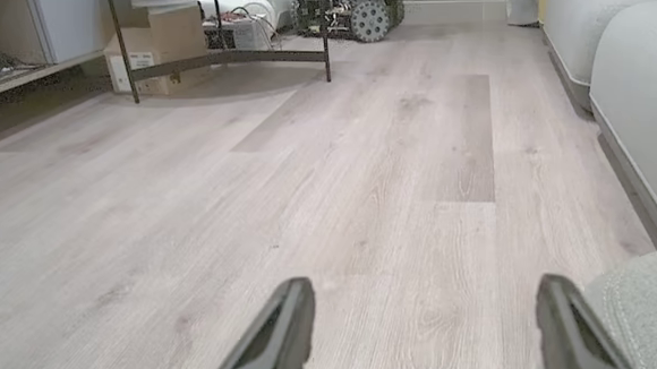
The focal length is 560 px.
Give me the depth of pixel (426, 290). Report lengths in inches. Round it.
Roughly 36 inches
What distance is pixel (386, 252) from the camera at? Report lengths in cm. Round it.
Roughly 103 centimetres
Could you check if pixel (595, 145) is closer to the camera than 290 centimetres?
Yes
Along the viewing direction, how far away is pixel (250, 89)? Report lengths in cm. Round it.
Roughly 223 centimetres
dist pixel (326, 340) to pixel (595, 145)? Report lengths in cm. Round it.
Roughly 94 centimetres
